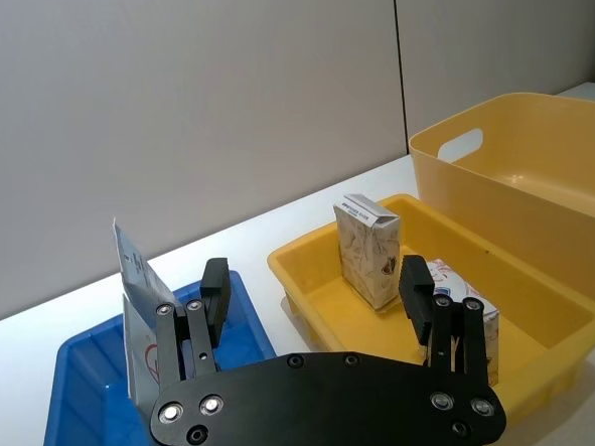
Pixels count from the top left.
Prompt: Need the closer of pixel [238, 99] and pixel [305, 266] to the camera.
Response: Pixel [305, 266]

Prompt: Compute the norm of the vector from pixel [305, 266] to pixel [378, 275]. Give it in mm.
Response: 85 mm

Prompt: Of pixel [420, 20] and pixel [522, 403], which sits deeper in the scene?
Response: Pixel [420, 20]

Prompt: Is pixel [182, 220] at less than 1000 mm from the camera? Answer yes or no.
Response: Yes

Prompt: Depth of pixel [378, 275] from the viewer in mm?
Response: 399 mm

Prompt: What is the direct line distance between pixel [420, 20] and pixel [522, 403] in mm?
Response: 565 mm

